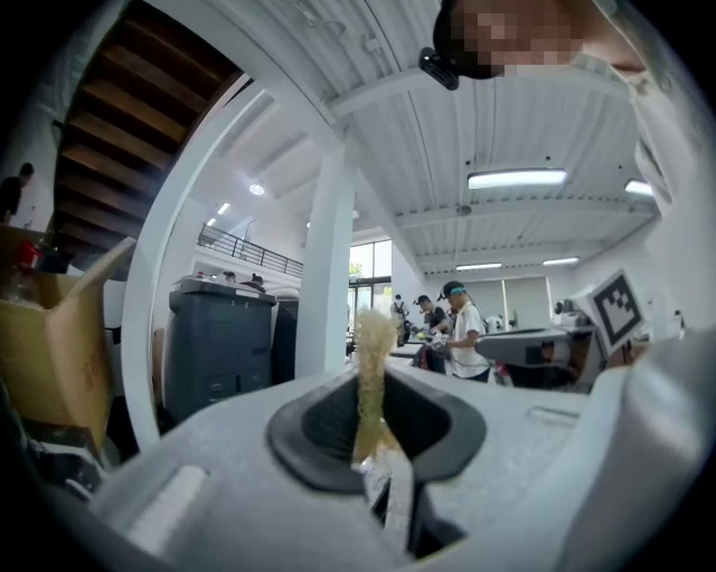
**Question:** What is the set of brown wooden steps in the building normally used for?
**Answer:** It is used for walking up and down between floors.

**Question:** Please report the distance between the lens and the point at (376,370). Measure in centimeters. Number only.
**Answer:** 9

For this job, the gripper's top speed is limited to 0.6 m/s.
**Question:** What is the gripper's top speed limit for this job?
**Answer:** The gripper's top speed is limited to 0.6 m/s.

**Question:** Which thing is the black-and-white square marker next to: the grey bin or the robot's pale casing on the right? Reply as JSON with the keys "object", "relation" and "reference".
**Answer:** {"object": "black-and-white square marker", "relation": "next to", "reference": "pale casing on the right"}

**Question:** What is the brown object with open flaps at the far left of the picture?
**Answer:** A cardboard box

